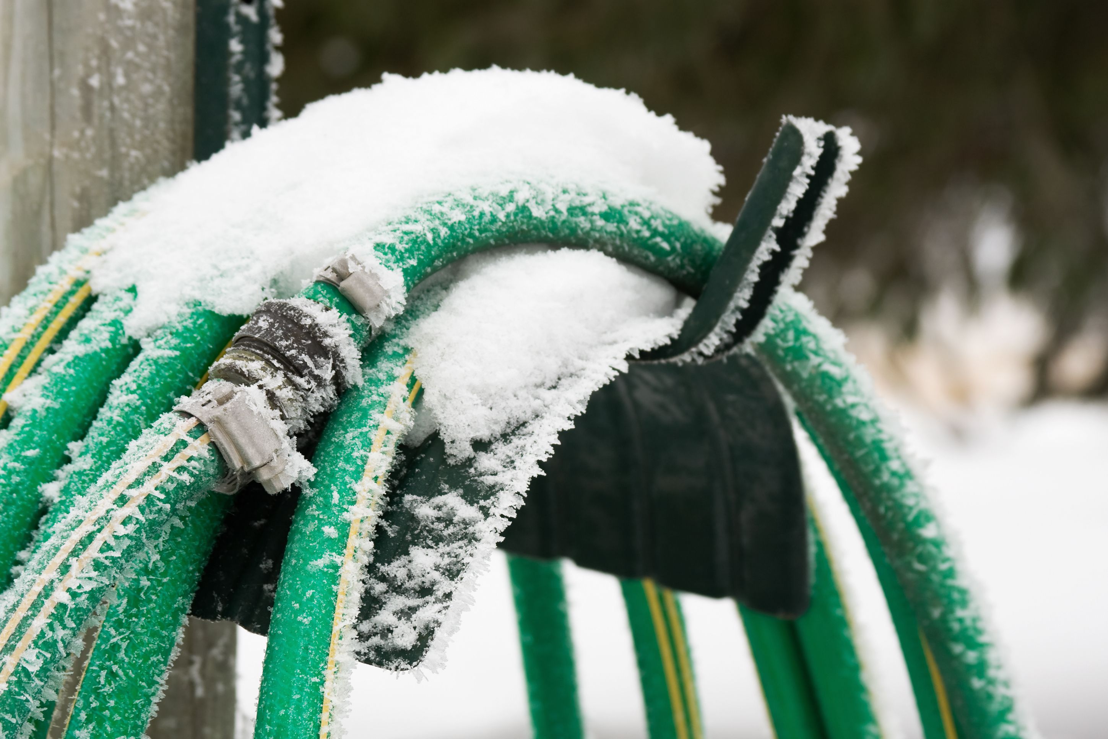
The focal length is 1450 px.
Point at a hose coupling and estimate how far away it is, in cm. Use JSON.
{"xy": [243, 434], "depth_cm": 40.4}
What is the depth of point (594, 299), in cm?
45.8
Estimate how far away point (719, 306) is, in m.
0.48
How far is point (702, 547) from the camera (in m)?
0.59
